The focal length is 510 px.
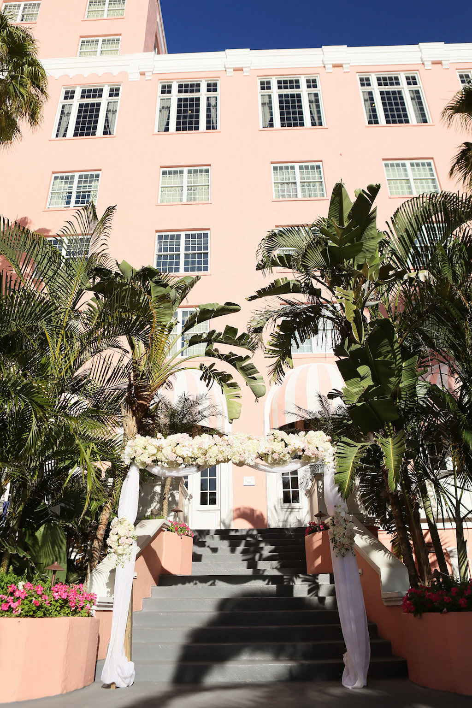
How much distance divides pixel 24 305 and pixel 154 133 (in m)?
15.0

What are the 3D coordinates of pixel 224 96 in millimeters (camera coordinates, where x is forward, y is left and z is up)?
(21562, 474, 10829)

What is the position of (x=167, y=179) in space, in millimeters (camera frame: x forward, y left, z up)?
(20078, 2676, 6821)

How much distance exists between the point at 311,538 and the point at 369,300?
5031 mm

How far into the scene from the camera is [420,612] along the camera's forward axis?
6.82 meters

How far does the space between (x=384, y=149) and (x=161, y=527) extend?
16.7 m

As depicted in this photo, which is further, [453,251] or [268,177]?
[268,177]

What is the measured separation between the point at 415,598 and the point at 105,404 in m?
5.90

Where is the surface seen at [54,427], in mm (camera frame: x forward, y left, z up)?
(7141, 2522, -1016)

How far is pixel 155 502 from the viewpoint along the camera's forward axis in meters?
11.5

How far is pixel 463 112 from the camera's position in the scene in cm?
1002

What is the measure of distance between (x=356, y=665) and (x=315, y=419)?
24.4 ft

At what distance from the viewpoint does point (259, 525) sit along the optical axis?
15.2m

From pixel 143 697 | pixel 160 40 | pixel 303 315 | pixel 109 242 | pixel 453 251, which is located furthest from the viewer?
pixel 160 40

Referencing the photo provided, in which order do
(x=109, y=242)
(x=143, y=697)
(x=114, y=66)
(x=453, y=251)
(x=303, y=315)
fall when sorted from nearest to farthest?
(x=143, y=697), (x=453, y=251), (x=303, y=315), (x=109, y=242), (x=114, y=66)

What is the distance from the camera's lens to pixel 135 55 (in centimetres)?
2250

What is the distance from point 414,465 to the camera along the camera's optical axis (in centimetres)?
760

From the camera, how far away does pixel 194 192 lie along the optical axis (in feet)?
64.9

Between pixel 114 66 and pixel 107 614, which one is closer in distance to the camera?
pixel 107 614

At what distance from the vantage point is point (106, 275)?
10617mm

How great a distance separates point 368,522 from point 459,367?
407 cm

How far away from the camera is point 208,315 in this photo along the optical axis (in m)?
10.9

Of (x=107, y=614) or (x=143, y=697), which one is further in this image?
(x=107, y=614)
